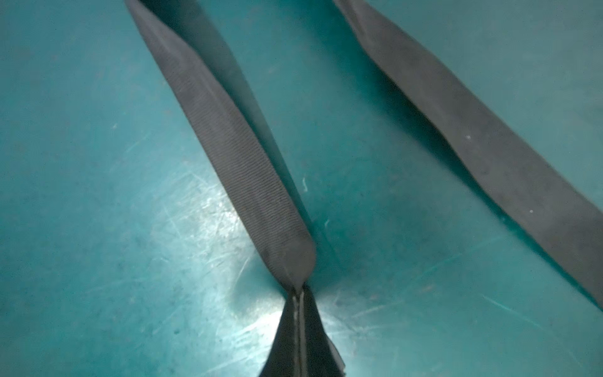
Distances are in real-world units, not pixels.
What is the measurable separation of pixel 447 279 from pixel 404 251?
2.3 centimetres

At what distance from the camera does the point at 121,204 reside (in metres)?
0.091

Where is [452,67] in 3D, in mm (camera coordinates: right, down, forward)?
(60, -42, 82)

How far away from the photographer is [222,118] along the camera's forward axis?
8.2 centimetres

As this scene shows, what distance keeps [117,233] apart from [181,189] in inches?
1.38

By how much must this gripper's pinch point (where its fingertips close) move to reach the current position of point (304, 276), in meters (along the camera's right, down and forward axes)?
(0.004, -0.013, -0.003)

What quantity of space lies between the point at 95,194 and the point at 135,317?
0.182 feet

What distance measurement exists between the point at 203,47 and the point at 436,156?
0.331 feet

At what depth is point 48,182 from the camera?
0.294 ft

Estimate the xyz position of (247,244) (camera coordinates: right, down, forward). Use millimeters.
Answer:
(-22, 26, 93)

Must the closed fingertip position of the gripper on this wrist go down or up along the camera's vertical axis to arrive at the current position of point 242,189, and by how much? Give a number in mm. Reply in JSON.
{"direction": "up", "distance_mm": 48}

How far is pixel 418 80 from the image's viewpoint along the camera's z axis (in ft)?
0.268

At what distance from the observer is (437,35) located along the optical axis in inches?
3.18

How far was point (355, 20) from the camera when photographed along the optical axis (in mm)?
79

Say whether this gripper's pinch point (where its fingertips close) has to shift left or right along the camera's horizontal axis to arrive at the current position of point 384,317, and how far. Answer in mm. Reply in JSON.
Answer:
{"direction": "right", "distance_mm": 41}

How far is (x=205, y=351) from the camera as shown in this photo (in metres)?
0.101

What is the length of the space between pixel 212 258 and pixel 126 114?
0.216 ft

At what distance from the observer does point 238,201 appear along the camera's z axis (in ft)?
0.286

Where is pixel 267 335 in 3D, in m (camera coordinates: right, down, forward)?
(-0.014, 0.066, 0.098)

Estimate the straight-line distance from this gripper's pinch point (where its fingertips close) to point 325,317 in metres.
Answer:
0.015

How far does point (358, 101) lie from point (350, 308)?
0.085 meters

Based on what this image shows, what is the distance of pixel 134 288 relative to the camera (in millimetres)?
96
